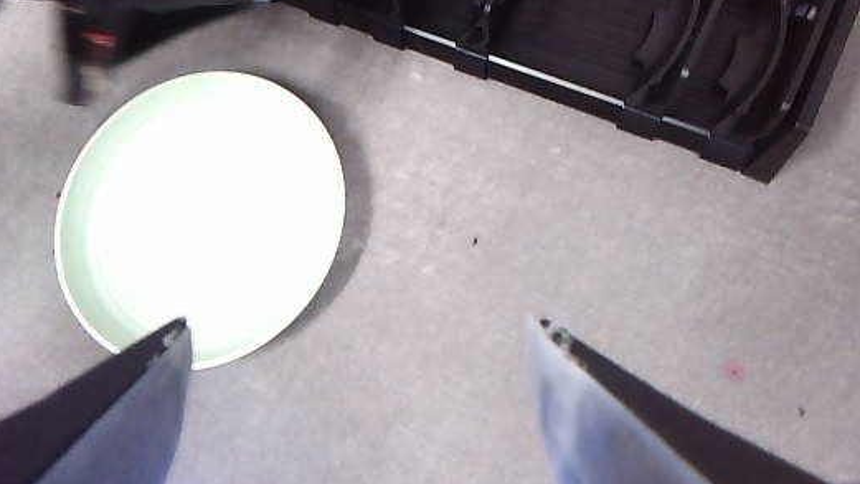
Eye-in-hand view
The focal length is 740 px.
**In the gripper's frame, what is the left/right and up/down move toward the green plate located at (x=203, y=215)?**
Left by 11.4 cm and down by 12.5 cm

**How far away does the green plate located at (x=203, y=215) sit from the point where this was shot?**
Around 50.6 cm

